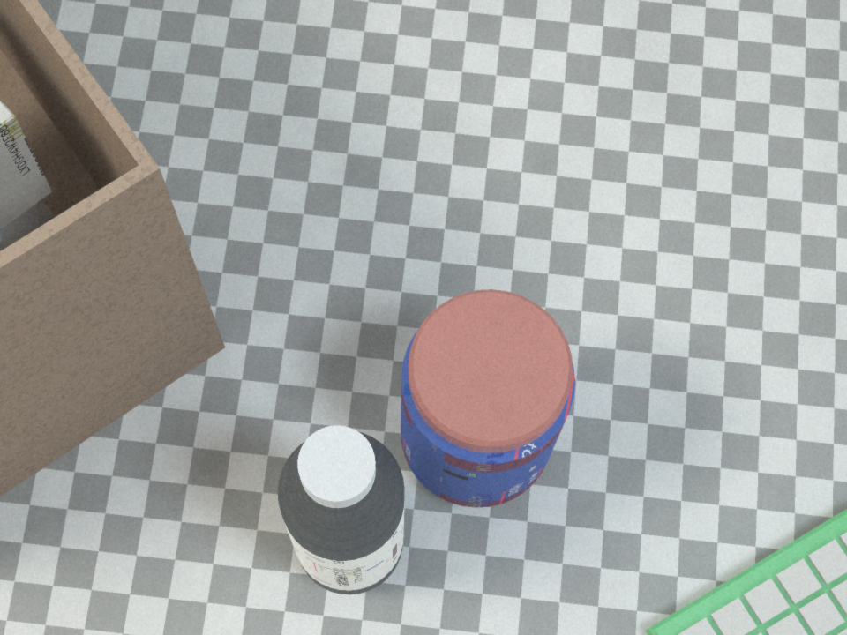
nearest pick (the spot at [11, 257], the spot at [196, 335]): the spot at [11, 257]
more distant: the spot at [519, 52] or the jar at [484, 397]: the spot at [519, 52]
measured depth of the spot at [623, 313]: 756 millimetres
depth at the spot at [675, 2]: 818 millimetres
